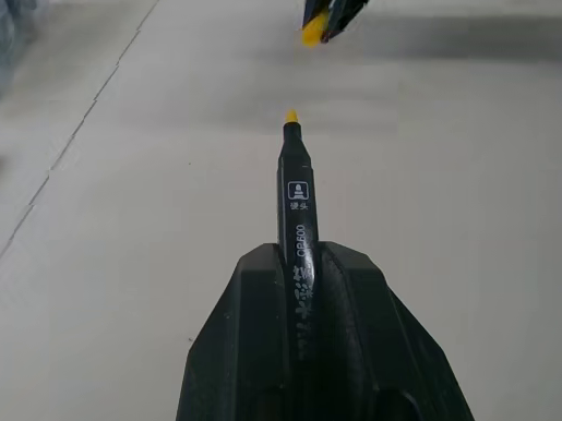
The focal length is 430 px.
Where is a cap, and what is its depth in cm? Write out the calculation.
Pixel: (313, 34)
Endpoints: (307, 45), (321, 12)
Size in pixels = √((321 - 307)² + (45 - 12)²) = 36 px
Real size ≈ 2.3 cm
Depth = focal length · real size / size in pixels = 430 · 2.3 / 36 = 27.5 cm
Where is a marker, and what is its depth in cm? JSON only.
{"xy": [297, 194], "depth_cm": 10.1}
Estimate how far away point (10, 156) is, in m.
0.302
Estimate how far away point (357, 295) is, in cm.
6.9
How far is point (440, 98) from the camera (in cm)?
29.4
